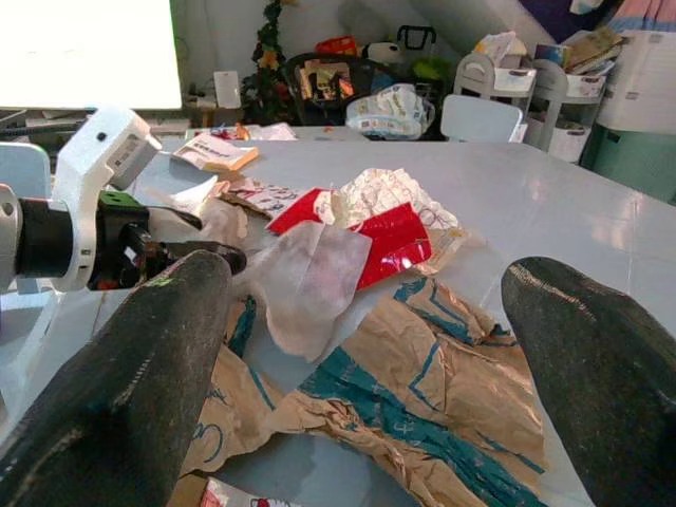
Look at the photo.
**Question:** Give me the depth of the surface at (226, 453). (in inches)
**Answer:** Estimated at 8 in.

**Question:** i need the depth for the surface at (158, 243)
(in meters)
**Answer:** The depth is 0.27 m.

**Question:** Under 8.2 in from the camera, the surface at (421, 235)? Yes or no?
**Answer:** no

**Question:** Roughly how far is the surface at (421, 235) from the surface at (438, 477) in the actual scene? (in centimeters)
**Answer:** Looks like 19 cm.

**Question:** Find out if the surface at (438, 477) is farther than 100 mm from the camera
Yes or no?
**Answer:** yes

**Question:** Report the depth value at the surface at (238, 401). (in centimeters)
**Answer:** The camera is 22 cm from the surface at (238, 401).

